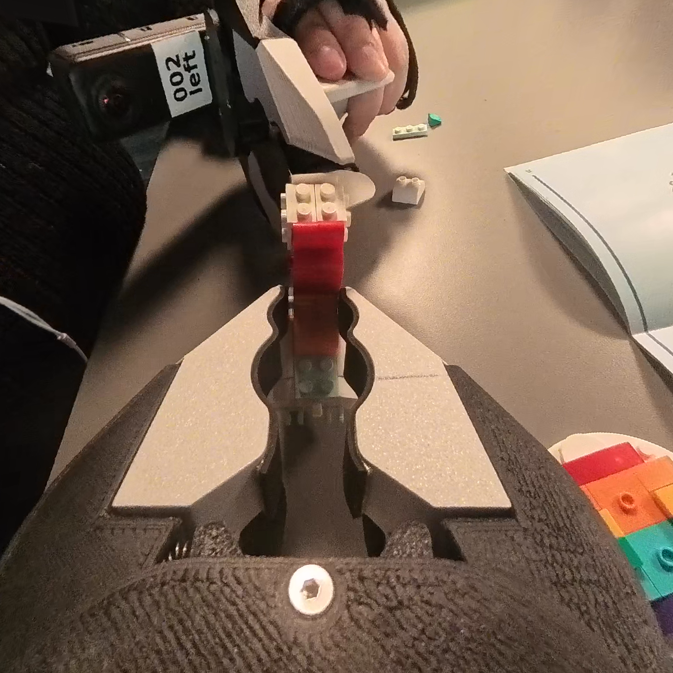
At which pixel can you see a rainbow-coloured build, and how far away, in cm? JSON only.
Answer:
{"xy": [668, 546], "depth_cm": 12.2}

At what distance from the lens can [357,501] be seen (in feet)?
0.265

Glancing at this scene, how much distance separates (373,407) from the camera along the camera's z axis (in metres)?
0.084

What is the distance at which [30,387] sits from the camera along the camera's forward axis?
18.4 centimetres

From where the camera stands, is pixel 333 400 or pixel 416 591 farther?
pixel 333 400

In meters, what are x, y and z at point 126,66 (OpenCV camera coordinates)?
(-0.109, -0.141, 0.189)

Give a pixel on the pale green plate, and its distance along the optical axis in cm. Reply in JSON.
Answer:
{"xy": [409, 132], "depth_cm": 26.9}

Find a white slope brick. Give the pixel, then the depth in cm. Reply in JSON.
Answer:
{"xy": [409, 192], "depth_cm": 23.1}

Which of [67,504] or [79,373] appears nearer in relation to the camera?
[67,504]

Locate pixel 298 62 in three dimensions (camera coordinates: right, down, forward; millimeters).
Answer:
(-14, -102, 138)

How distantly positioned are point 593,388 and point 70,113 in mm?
282

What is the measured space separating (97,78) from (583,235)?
25.0 centimetres

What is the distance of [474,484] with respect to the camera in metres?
0.070

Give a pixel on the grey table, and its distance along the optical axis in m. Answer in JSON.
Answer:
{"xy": [476, 68], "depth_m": 0.305}

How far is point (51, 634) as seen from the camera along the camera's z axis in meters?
0.046

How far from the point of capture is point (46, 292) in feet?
0.639

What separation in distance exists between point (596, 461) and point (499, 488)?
0.096 meters

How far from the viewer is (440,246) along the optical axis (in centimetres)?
21.4

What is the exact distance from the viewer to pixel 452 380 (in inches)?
3.65

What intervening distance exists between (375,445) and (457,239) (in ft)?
0.554
